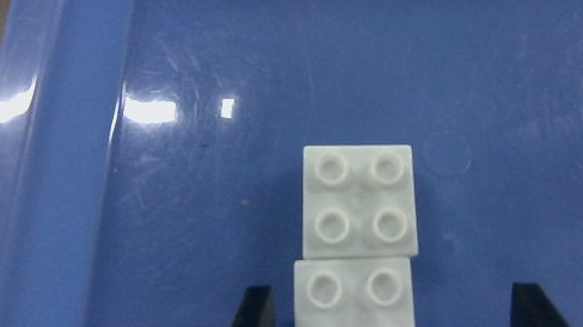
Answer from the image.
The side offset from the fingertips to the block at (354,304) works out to 1.1 cm left.
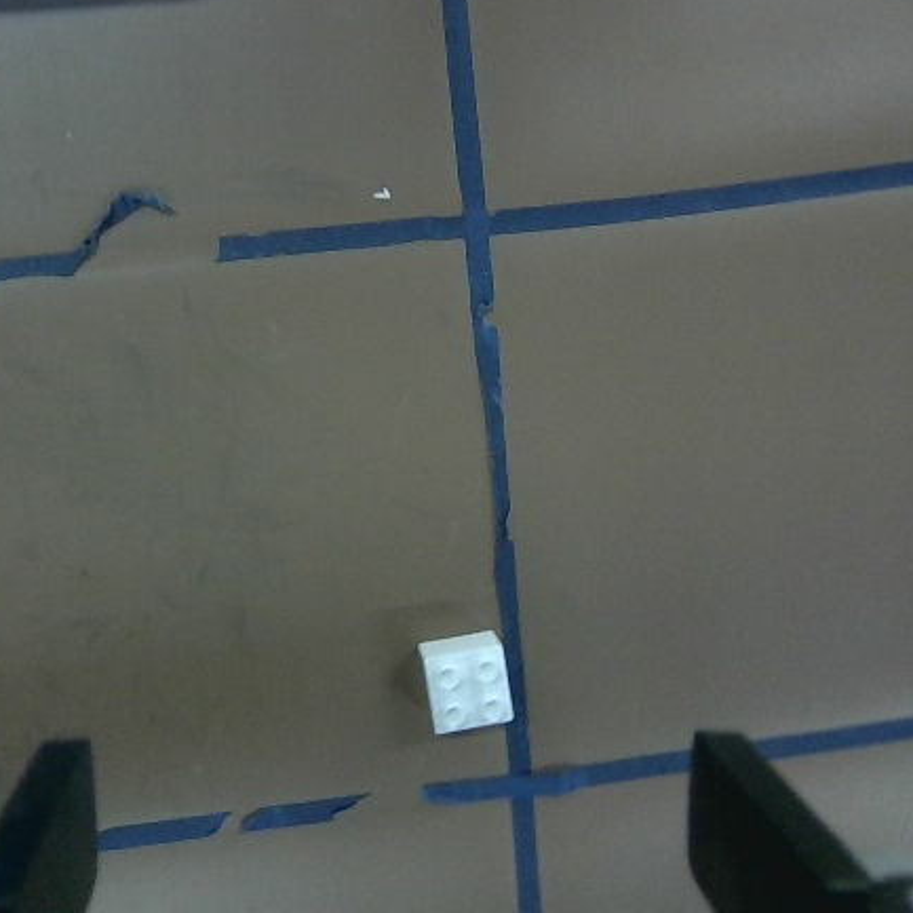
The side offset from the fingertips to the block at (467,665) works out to 4.8 cm right.
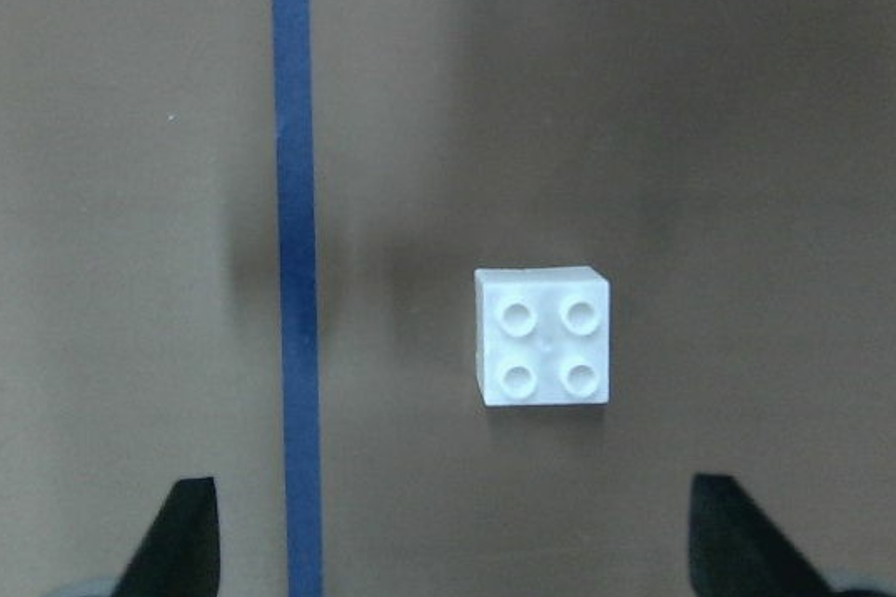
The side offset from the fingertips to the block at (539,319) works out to 2.3 cm right.
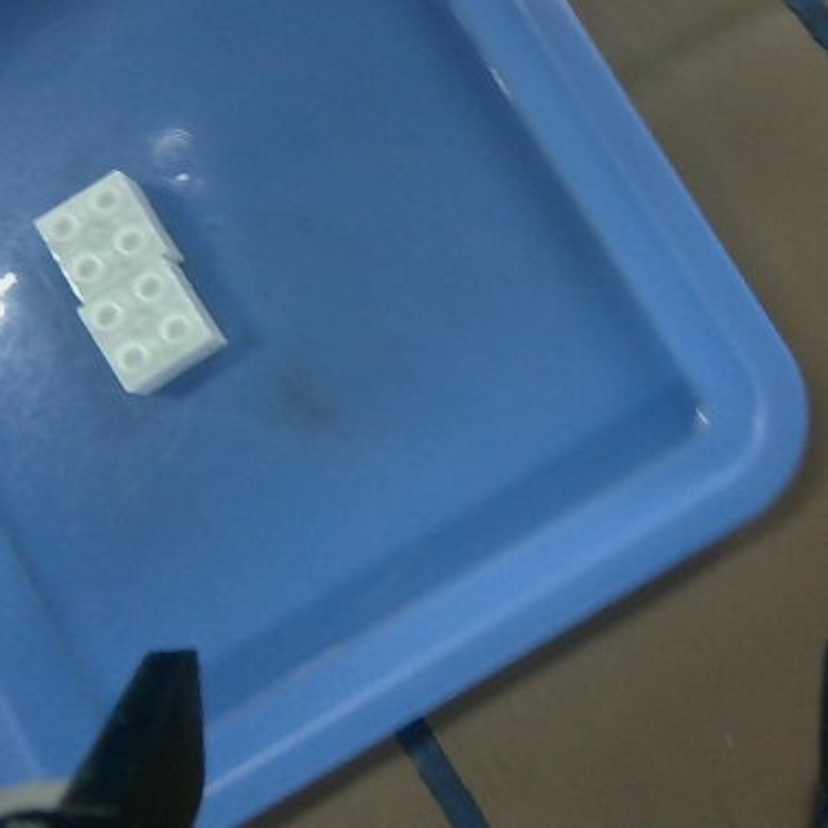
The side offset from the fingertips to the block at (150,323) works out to 9.8 cm left.
